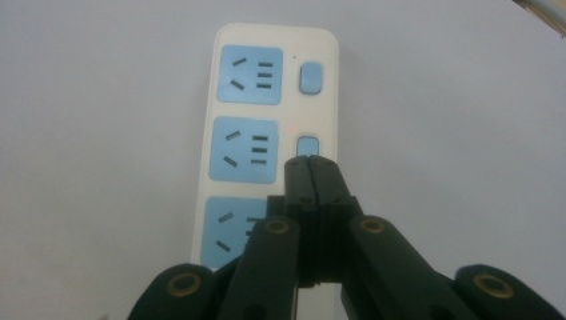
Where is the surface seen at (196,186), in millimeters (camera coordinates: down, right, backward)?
(15, -51, -175)

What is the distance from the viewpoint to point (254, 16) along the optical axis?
0.649ft

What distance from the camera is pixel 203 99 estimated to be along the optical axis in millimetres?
186

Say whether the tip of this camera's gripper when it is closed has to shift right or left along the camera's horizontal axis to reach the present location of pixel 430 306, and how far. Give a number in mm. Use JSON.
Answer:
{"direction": "right", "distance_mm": 16}

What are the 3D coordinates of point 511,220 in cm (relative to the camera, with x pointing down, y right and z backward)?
(3.8, 14.4, -18.0)

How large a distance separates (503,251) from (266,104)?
16.9 centimetres

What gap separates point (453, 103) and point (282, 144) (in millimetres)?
125

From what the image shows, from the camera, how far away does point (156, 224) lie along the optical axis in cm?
17.0

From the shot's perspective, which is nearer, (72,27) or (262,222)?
(262,222)

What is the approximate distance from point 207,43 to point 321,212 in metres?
0.16

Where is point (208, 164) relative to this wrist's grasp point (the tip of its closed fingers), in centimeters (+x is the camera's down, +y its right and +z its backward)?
(-0.6, -4.6, -3.6)

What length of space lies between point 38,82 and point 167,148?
9.5 centimetres

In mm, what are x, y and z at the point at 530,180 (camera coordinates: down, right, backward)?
(13, 161, -185)

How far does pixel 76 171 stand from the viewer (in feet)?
0.57

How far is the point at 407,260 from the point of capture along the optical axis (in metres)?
0.06

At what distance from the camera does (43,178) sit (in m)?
0.17

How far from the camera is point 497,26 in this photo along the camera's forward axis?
205 millimetres

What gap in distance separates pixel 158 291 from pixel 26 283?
0.17 meters

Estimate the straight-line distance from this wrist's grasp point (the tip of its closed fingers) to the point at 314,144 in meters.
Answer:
0.04

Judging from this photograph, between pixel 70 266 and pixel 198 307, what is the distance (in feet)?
0.52

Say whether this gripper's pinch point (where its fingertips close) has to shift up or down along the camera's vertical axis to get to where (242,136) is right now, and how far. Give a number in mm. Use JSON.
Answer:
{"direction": "up", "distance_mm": 21}

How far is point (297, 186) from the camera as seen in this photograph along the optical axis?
0.09 metres

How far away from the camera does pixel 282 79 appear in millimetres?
159

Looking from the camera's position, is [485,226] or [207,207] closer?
[207,207]

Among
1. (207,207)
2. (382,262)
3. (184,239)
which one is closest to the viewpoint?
(382,262)

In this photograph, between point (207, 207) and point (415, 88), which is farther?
point (415, 88)

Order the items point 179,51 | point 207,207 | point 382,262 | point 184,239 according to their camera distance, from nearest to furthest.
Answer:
1. point 382,262
2. point 207,207
3. point 184,239
4. point 179,51
